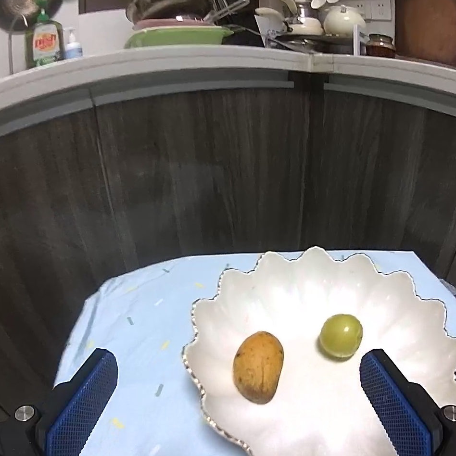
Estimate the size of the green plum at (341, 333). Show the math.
Real size ~ 4.7 cm
Endpoints: (332, 357), (349, 314)
Size in the image = sqrt((349 - 332)**2 + (357 - 314)**2) = 46 px
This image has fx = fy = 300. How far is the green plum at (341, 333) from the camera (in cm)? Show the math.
Depth = focal length * real size / size in the image = 300 * 4.7 / 46 = 30.7 cm
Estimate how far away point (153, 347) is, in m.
0.33
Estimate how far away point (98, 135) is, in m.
0.36
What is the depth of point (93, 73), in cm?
29.6
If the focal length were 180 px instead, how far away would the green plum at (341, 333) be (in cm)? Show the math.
Depth = focal length * real size / size in the image = 180 * 4.7 / 46 = 18.4 cm
